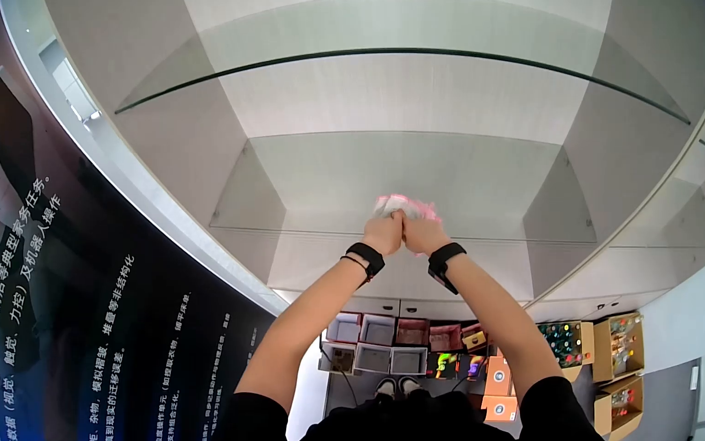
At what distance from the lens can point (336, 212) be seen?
1.06 m

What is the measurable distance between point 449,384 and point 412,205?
1006 millimetres

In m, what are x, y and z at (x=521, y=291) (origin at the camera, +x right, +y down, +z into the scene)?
(0.601, 0.250, 0.852)

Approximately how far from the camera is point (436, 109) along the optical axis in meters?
0.67

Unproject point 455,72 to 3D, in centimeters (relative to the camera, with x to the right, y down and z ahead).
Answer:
(23.7, -34.6, 56.4)

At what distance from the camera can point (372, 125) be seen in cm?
74.3

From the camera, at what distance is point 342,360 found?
130.8 centimetres

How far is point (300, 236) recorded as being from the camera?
1.11 meters

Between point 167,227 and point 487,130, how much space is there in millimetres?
853

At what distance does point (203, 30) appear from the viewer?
49.0 centimetres

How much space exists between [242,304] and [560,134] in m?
1.17

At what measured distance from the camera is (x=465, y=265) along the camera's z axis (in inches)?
14.71

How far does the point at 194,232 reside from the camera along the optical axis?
607 millimetres

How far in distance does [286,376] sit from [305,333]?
0.06 meters

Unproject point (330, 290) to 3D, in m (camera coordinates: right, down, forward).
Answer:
(-0.030, 0.096, 0.378)

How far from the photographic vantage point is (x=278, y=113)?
0.74 meters

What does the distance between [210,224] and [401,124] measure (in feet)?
1.88
